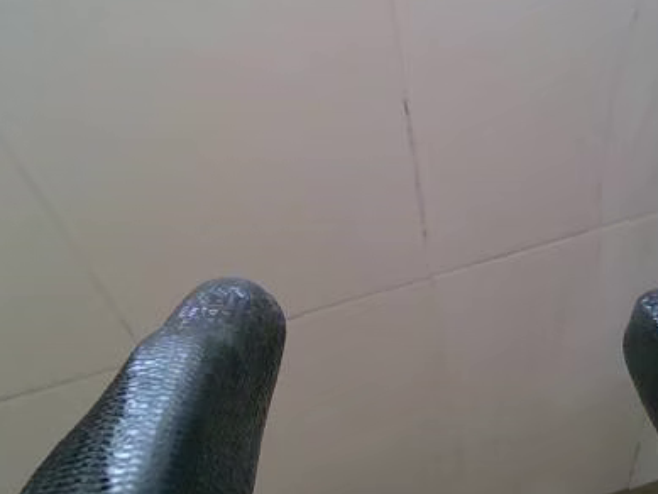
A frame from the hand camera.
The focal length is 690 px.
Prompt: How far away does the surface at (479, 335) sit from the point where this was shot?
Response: Maybe 54.6 centimetres.

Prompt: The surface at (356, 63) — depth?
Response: 36.2 centimetres or so.

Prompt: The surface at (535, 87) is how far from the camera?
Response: Roughly 38.9 centimetres.

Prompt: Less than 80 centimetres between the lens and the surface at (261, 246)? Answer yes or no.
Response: yes

